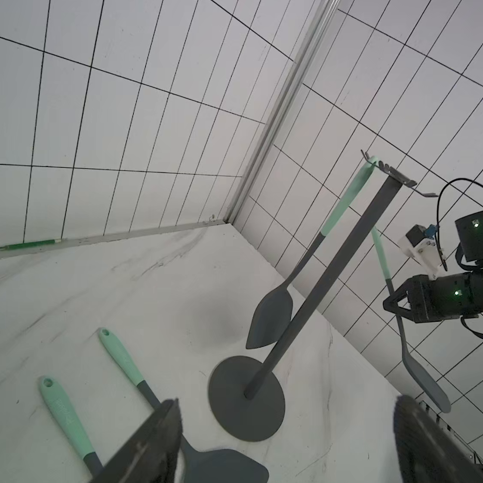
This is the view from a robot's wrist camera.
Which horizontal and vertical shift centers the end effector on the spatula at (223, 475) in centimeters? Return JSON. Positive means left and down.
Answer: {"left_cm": 7.7, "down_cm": 33.4}
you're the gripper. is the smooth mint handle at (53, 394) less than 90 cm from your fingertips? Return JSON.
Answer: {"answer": true}
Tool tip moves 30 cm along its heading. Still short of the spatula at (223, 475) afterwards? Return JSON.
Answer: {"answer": false}
